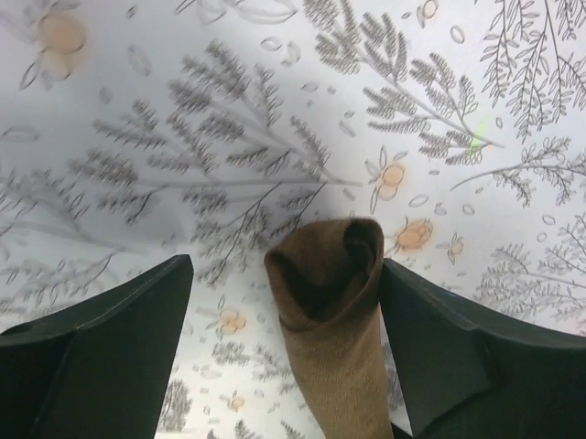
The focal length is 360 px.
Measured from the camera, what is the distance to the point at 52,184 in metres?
0.139

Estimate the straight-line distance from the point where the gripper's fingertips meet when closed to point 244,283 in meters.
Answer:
0.037

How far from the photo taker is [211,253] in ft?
0.549

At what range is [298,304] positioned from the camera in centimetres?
16.9

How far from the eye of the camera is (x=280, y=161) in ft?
0.501

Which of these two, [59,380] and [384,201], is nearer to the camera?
[59,380]

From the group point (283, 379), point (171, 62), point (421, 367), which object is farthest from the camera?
point (283, 379)

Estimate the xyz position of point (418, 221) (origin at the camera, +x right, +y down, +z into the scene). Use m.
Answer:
(0.068, -0.001, 0.182)

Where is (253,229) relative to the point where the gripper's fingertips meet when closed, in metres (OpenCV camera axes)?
(-0.014, -0.015, 0.016)

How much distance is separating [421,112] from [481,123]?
3.2cm

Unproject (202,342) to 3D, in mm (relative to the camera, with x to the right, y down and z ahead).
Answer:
(-45, 64, 192)

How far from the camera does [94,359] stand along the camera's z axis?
7.7 cm

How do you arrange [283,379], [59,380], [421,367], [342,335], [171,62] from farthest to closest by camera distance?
[283,379]
[342,335]
[171,62]
[421,367]
[59,380]

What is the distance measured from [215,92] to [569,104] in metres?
0.163

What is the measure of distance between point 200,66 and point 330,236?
0.295 ft

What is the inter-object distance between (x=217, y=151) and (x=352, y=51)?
0.065m

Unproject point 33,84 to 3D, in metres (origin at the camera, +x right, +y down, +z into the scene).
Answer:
(-0.087, -0.048, 0.122)

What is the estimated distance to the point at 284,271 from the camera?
171 millimetres

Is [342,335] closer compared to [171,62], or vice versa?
[171,62]

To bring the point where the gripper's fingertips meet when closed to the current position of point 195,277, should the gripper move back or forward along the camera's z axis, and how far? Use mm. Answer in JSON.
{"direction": "forward", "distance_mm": 22}

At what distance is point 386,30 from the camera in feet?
0.447

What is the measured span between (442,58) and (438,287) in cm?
9.6

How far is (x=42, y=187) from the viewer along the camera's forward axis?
0.139m

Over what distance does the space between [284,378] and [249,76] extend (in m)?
0.172

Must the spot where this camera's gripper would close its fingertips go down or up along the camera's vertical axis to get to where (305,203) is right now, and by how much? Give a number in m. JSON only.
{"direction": "up", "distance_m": 0.027}

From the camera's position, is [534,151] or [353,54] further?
[534,151]

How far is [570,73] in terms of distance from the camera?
0.160 metres
